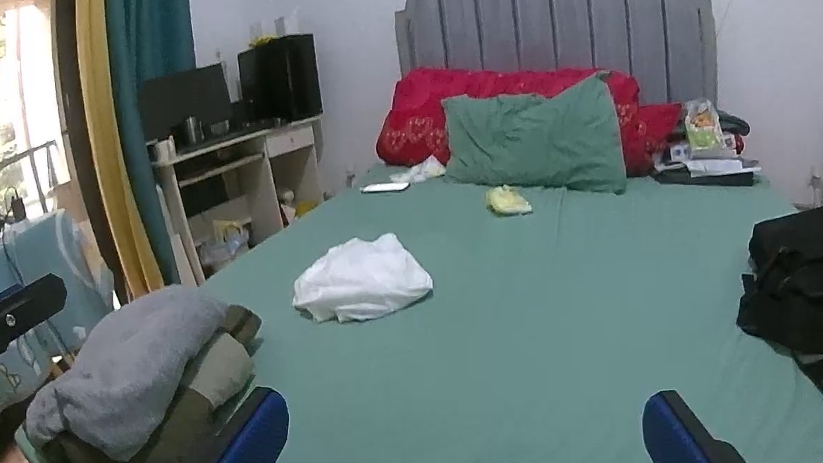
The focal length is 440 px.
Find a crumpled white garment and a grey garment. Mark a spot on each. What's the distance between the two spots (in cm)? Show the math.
Crumpled white garment: at (362, 280), depth ≈ 69.1 cm
Grey garment: at (130, 355), depth ≈ 38.2 cm
Difference across the image ≈ 23.0 cm
Depth difference = 69.1 − 38.2 = 30.9 cm
Total distance = √(difference across the image² + depth difference²) = √(23.0² + 30.9²) = 38.5 cm
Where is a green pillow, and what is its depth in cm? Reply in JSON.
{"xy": [535, 144], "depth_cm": 125.0}
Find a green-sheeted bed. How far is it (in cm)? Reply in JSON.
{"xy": [540, 371], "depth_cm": 53.1}
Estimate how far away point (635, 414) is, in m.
0.441
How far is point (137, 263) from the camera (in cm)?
136.5
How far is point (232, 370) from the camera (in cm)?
51.0
